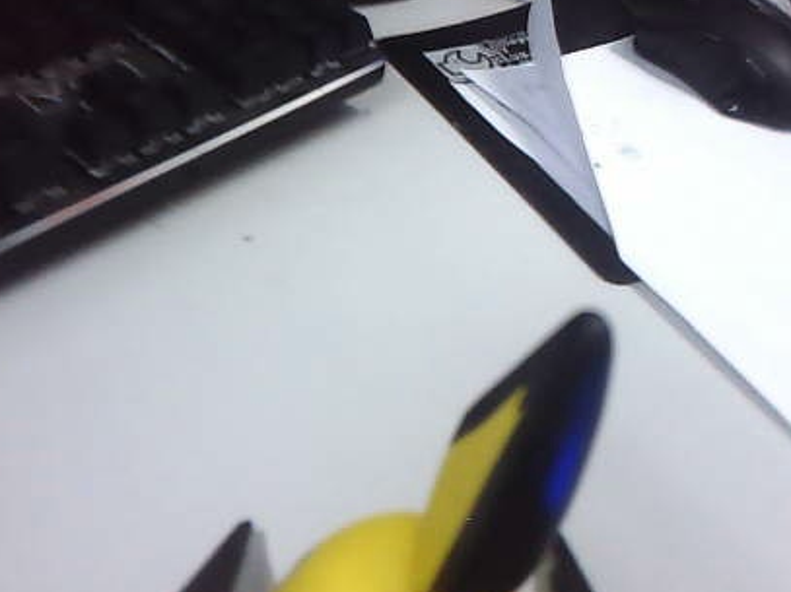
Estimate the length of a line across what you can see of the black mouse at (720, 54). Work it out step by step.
True size ≈ 5.7 cm
Edges: (694, 92), (755, 5)
Size in pixels = √((755 − 694)² + (92 − 5)²) = 106 px
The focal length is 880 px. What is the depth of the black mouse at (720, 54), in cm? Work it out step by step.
Depth = focal length × true size ÷ size in pixels = 880 × 5.7 ÷ 106 = 47.3 cm
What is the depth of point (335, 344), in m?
0.283
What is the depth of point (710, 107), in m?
0.449
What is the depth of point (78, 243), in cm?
30.1
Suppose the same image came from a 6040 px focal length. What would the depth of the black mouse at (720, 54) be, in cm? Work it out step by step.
Depth = focal length × true size ÷ size in pixels = 6040 × 5.7 ÷ 106 = 324.8 cm
